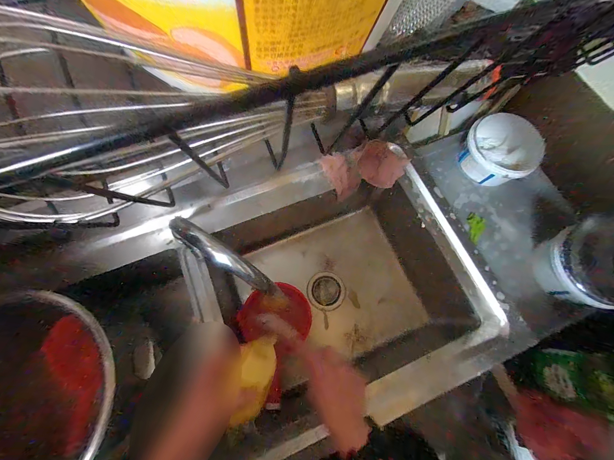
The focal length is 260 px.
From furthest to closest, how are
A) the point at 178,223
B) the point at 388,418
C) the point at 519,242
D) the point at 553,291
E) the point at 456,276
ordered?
1. the point at 519,242
2. the point at 553,291
3. the point at 456,276
4. the point at 388,418
5. the point at 178,223

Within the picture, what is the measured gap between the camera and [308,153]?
0.640 metres

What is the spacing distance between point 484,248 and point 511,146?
333 mm

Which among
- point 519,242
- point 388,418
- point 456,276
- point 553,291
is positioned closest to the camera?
point 388,418

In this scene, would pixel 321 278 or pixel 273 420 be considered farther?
pixel 321 278

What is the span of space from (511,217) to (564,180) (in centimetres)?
15.0

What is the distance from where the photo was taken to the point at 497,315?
553mm

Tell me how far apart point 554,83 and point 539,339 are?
69.5cm

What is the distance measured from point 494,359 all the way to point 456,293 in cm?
14.0

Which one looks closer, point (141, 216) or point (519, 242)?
point (141, 216)

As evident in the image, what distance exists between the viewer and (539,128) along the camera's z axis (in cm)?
75.3

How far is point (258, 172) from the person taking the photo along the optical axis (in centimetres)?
61.1

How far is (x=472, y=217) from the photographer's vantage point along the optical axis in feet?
2.571

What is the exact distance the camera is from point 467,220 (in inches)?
30.80

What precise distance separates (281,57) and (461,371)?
620 mm

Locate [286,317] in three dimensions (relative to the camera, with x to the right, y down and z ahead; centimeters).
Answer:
(-5.2, 21.9, 65.4)

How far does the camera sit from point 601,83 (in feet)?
0.998

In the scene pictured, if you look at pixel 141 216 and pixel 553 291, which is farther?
pixel 553 291

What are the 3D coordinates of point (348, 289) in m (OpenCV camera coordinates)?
(0.121, 0.176, 0.773)

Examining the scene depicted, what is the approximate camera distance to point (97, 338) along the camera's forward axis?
1.489 feet

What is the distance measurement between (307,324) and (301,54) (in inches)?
24.98

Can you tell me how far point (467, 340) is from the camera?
54.3 centimetres

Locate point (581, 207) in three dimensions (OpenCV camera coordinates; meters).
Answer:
(0.679, -0.057, 0.647)
